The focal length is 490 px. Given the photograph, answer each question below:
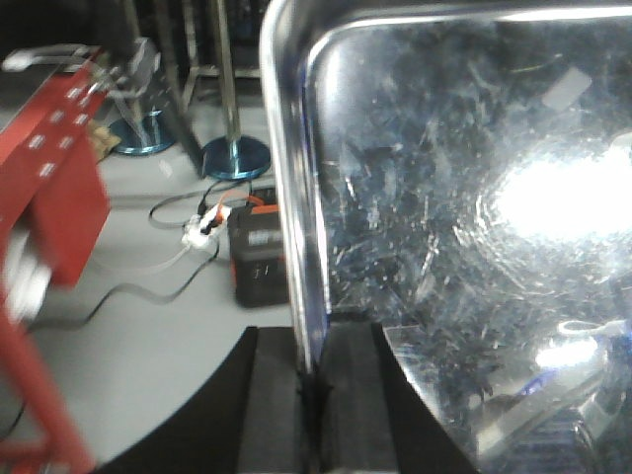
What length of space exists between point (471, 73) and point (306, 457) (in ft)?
0.47

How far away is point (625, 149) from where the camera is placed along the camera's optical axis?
18.6cm

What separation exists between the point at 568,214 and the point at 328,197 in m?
0.09

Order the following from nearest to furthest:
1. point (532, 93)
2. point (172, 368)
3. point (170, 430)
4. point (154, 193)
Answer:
point (170, 430)
point (532, 93)
point (172, 368)
point (154, 193)

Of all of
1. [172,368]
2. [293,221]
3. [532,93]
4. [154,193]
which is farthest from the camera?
[154,193]

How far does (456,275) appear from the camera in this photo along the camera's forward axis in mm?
184

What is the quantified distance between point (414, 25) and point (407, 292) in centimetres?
9.7

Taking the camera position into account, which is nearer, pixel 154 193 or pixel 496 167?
pixel 496 167

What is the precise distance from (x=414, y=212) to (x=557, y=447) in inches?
4.06

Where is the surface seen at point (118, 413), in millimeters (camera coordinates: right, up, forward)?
(-450, -480, 1184)

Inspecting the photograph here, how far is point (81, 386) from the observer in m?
1.25

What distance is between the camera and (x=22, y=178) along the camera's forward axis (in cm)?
72.9

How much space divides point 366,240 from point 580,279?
8.3cm

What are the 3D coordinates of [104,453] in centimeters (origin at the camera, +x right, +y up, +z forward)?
(-48.0, -57.4, 117.6)

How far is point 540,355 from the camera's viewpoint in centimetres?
18.5

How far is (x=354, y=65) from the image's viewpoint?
16.9 centimetres

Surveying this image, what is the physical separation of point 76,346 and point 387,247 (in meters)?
1.34

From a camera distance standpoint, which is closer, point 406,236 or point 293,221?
point 293,221

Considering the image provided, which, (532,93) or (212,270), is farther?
(212,270)

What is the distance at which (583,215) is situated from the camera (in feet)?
0.61

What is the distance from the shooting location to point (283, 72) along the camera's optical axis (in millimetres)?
156

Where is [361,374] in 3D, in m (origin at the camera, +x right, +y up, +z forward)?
(0.011, -0.030, 0.091)

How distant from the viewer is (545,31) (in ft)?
0.58
